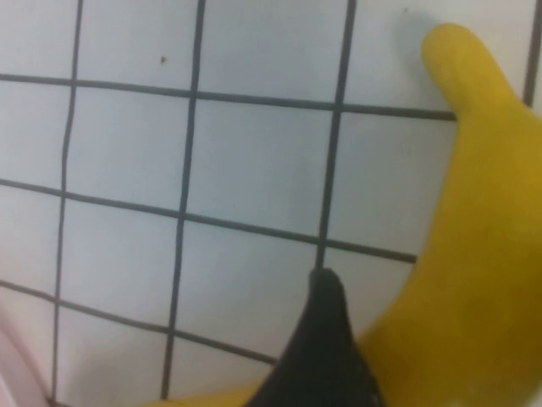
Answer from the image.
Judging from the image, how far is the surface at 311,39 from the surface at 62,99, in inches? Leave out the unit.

4.2

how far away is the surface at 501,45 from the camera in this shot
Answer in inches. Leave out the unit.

5.7

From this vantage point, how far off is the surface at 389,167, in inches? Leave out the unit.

6.2

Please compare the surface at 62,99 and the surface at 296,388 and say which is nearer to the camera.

surface at 296,388

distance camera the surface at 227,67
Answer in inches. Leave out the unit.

7.0

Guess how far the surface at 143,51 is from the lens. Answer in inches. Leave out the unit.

7.5

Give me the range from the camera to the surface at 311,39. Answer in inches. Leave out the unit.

6.5

